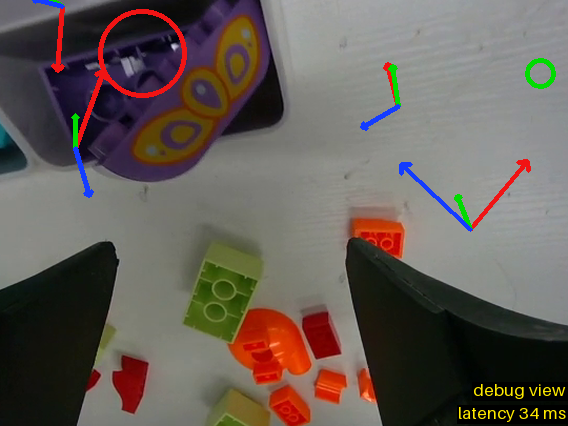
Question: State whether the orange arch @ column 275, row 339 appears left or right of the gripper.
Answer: Right

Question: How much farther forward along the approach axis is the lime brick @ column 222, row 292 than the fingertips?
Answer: 2.2 cm

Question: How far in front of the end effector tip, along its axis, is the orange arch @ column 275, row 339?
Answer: 1.0 cm

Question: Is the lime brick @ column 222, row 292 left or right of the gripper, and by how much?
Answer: Left by 0.7 cm

